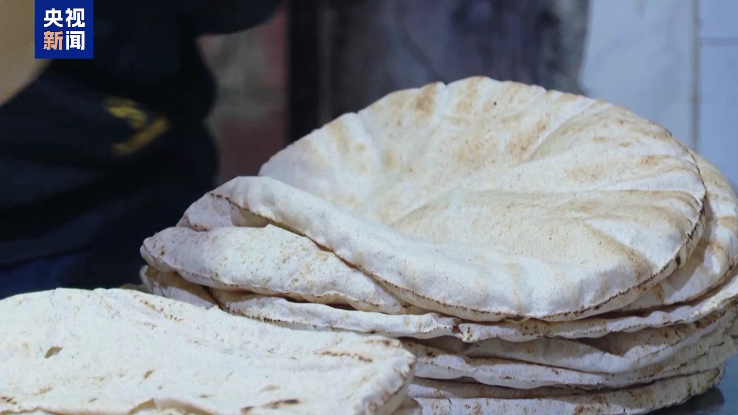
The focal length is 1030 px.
[request] Which has more distance from the camera: the round flatbread located at (490, 199) or the point at (242, 166)? Tell me briefly.
[reply] Looks like the point at (242, 166).
[request] I need the actual distance from the point at (48, 130) to the round flatbread located at (490, 199), not the on-screen one. Tell me briefly.
[reply] Around 28.9 cm.
[request] Say the depth of the point at (48, 130). Tell me briefly.
[reply] Maybe 66.6 cm.
[request] Farther one, the point at (235, 259) or the point at (498, 23)? Tell me briefly.
[reply] The point at (498, 23) is the more distant one.
